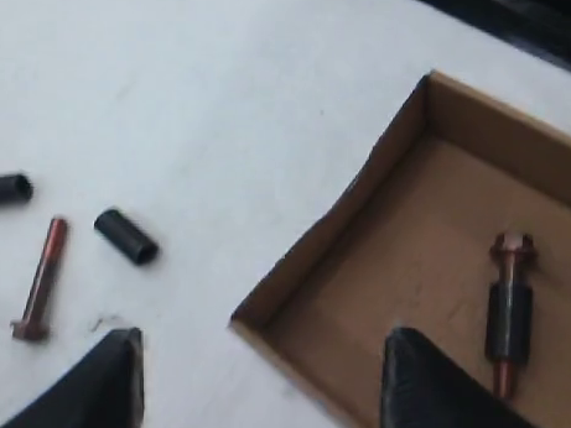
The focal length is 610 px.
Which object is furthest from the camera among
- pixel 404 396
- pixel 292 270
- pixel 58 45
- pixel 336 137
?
pixel 58 45

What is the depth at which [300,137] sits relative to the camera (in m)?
0.323

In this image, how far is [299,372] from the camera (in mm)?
270

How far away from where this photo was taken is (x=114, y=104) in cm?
35.4

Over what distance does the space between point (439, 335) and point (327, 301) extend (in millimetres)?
54

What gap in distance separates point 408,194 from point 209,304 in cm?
11.4

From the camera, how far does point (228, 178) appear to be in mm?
326

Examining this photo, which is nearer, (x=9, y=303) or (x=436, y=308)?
(x=436, y=308)

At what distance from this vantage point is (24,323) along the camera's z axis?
1.030ft

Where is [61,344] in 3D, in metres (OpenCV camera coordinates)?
(-0.120, 0.070, 0.320)

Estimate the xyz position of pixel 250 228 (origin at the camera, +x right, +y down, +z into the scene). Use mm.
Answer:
(-18, 7, 316)

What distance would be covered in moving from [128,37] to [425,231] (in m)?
0.212

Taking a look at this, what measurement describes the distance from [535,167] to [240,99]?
0.156 m

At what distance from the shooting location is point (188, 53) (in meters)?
0.353

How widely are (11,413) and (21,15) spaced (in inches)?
9.67

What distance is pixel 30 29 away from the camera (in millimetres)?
383

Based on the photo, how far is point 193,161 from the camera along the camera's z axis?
333 millimetres

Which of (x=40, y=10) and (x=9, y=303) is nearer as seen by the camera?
(x=9, y=303)

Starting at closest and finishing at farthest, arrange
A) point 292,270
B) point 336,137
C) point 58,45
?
1. point 292,270
2. point 336,137
3. point 58,45

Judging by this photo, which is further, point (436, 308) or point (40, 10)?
point (40, 10)

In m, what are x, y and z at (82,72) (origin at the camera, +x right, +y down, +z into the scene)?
(-0.124, -0.086, 0.365)

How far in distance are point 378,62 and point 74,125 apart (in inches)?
7.06

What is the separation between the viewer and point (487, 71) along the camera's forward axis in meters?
0.312
